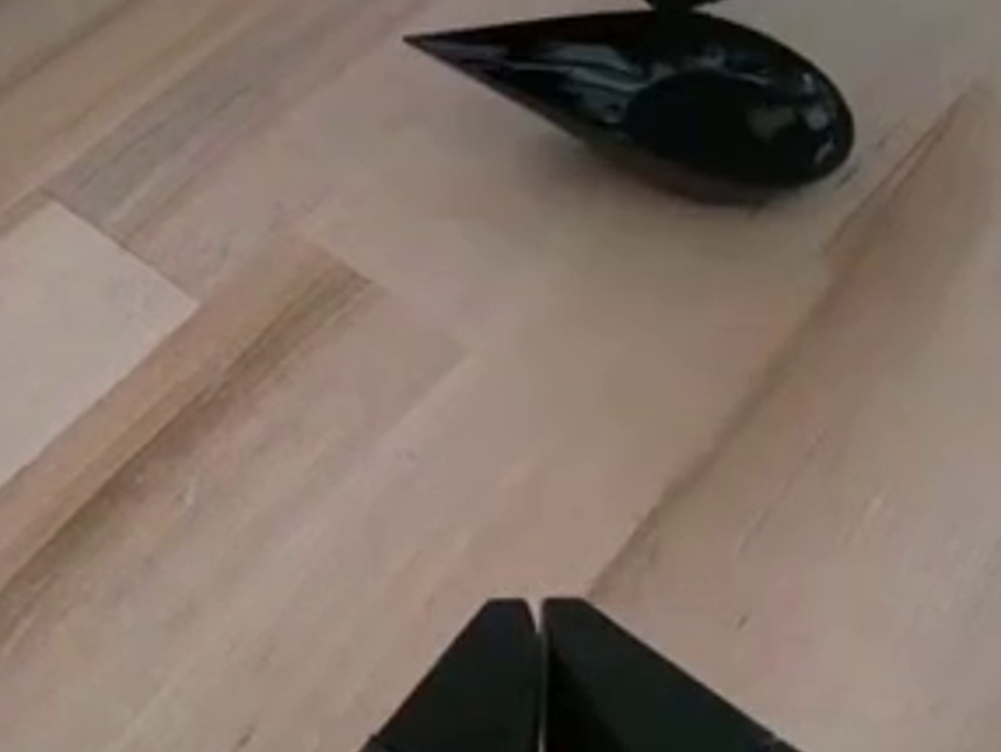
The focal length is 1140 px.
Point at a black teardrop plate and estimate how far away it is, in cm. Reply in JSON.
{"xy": [666, 85], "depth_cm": 22.6}
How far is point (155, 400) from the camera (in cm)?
21.4
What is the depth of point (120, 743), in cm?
18.4
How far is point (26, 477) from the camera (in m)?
0.205
